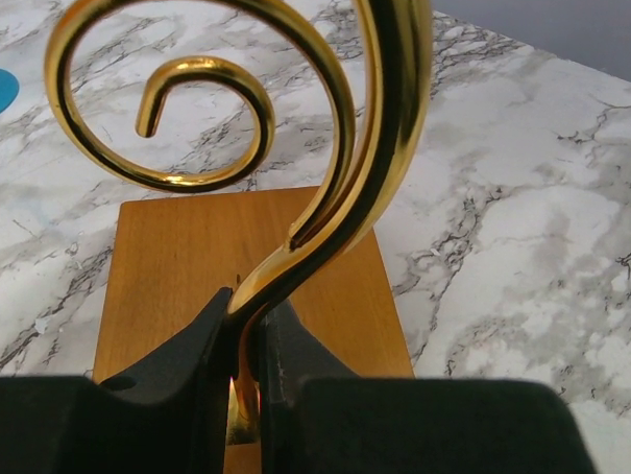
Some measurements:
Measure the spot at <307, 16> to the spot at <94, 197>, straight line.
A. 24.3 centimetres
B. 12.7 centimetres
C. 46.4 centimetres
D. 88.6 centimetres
A
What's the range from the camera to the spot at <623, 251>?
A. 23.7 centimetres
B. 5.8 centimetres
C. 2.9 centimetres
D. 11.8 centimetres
A
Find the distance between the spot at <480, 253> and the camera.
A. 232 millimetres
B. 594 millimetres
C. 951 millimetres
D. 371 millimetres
A
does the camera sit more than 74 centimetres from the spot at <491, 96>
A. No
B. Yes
A
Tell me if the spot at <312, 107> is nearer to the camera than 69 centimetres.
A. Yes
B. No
A
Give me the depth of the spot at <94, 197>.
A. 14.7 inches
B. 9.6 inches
B
